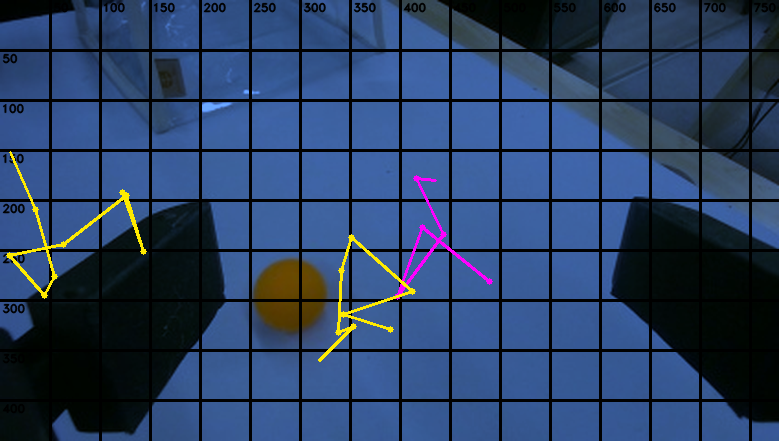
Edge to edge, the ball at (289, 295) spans 4.0 cm.
